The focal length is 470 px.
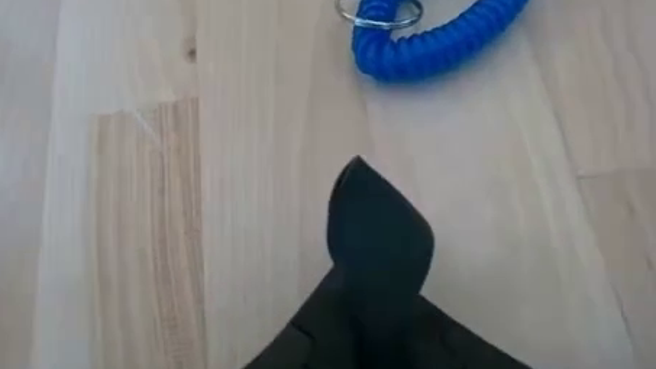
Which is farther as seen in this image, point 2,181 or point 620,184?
point 2,181

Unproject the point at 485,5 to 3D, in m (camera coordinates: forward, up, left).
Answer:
(0.124, 0.046, -0.041)

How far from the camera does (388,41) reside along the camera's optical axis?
126 millimetres

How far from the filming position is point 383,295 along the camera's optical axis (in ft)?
0.280

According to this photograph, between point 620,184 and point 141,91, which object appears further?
point 141,91

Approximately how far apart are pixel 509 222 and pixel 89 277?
10.7 centimetres

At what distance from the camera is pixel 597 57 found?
0.406 feet

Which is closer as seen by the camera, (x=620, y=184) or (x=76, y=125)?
(x=620, y=184)

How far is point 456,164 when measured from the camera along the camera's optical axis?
0.118 metres

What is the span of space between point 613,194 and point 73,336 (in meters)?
0.136

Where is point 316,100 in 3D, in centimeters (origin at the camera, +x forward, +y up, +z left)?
(13.0, 2.3, 0.3)

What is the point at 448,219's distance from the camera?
11.4cm

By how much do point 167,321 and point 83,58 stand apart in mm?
90

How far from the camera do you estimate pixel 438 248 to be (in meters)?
0.111

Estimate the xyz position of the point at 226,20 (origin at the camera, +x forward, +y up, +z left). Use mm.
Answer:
(145, 50, 31)

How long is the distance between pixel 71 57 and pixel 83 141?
0.032m

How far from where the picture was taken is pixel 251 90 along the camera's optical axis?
0.442 ft

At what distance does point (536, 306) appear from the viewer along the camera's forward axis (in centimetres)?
10.4

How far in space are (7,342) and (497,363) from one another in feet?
0.395

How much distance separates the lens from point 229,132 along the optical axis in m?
0.131

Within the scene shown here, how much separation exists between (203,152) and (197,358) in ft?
0.177
